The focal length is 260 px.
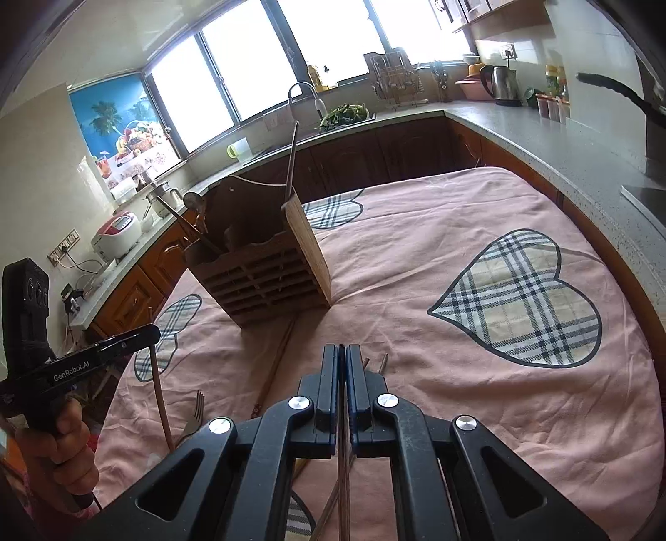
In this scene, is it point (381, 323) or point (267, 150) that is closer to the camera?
point (381, 323)

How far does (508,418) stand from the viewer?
0.152 metres

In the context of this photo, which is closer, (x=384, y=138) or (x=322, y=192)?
(x=384, y=138)

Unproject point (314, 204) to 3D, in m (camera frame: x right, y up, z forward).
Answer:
(-0.056, 0.188, 0.572)

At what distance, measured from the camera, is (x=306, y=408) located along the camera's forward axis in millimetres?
76

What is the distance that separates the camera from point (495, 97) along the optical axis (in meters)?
0.840

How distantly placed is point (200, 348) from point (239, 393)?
0.122 metres

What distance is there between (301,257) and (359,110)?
1.337 meters

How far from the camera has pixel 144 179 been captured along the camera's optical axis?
4.640 feet

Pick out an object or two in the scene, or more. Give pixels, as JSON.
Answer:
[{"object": "metal chopstick", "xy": [342, 479]}]

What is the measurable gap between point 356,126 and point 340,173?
27.6 centimetres

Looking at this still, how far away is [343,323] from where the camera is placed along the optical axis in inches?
11.35

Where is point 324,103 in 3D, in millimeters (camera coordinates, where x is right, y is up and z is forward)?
(-94, 1217, 1399)

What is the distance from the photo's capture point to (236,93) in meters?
1.538

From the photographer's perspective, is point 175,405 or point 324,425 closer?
point 324,425

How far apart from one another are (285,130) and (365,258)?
5.468 ft

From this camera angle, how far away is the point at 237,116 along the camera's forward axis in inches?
65.85

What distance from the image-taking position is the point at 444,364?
0.212 metres
